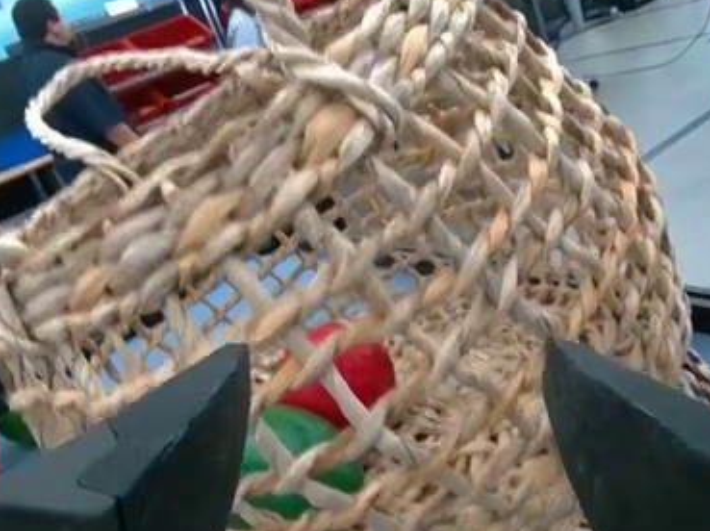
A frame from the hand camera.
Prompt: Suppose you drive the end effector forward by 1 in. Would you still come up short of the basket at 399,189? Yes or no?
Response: yes

